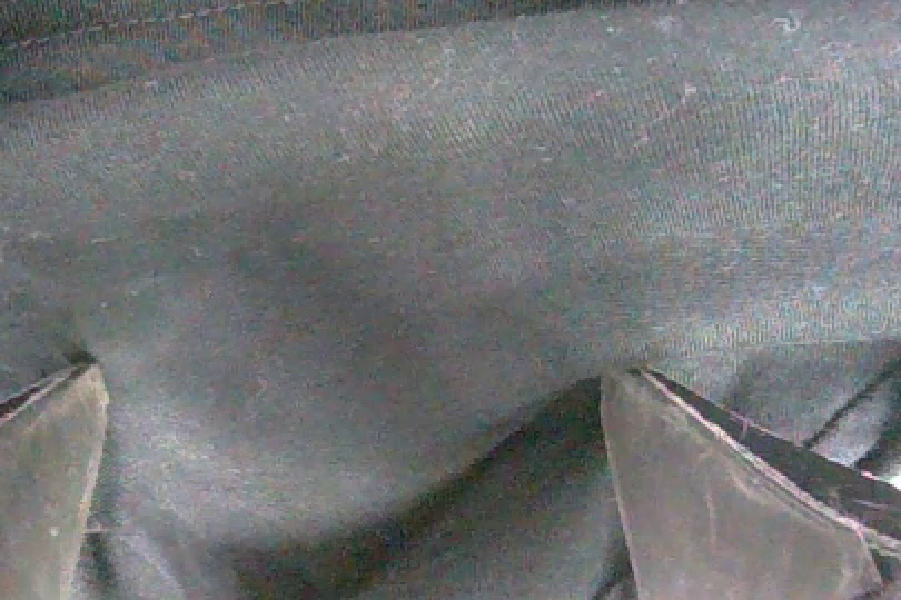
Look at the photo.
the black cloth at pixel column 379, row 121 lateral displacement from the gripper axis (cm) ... right: 0.4
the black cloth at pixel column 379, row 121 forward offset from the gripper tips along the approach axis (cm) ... 0.8
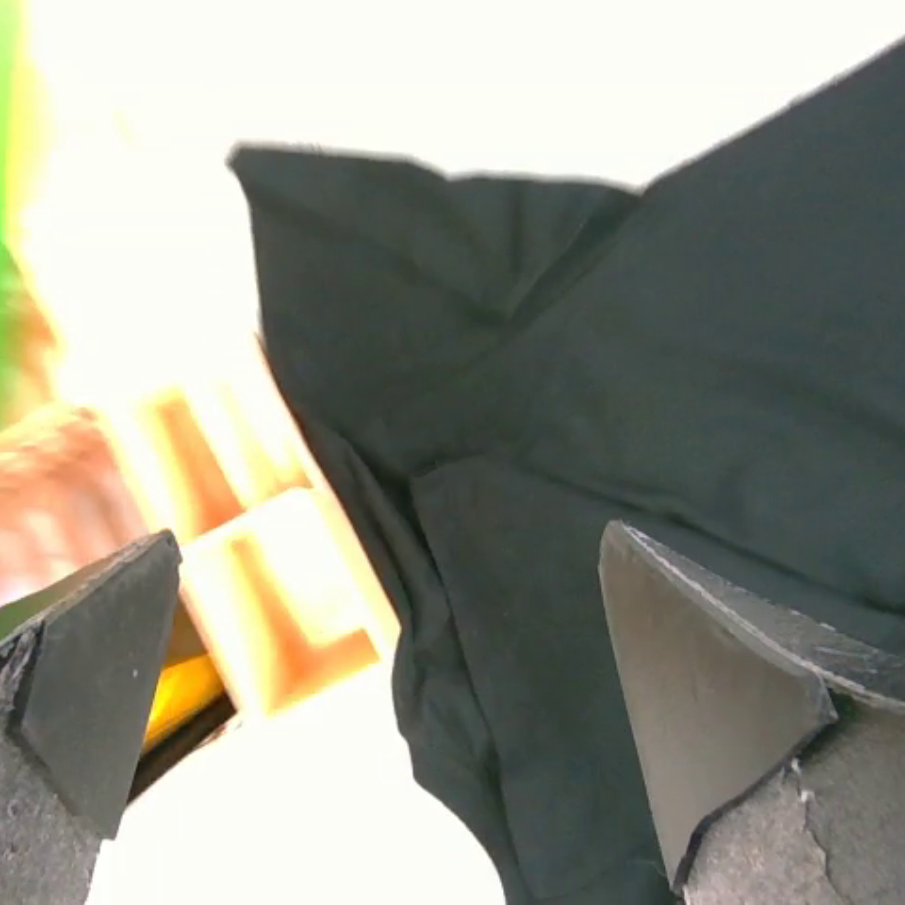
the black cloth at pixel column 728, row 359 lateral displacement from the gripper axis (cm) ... right: 17.9
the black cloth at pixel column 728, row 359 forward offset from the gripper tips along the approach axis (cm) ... 20.5
